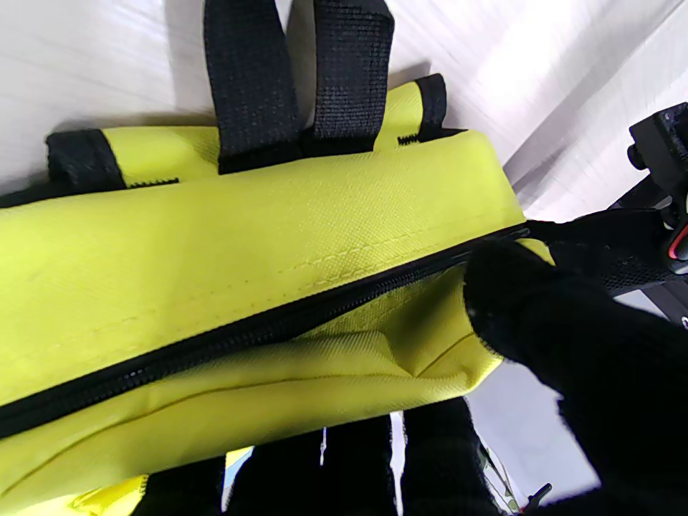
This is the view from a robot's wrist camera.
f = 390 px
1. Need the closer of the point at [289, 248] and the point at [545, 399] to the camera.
point at [289, 248]
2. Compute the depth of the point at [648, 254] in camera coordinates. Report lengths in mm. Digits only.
229
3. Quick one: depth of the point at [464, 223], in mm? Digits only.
140
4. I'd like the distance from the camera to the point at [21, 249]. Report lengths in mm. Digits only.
88
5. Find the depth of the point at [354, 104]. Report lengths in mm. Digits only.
123
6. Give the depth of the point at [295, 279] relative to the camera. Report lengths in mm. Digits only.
110
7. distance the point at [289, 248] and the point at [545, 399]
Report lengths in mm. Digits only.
1111
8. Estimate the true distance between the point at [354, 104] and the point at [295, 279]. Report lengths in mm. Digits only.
58
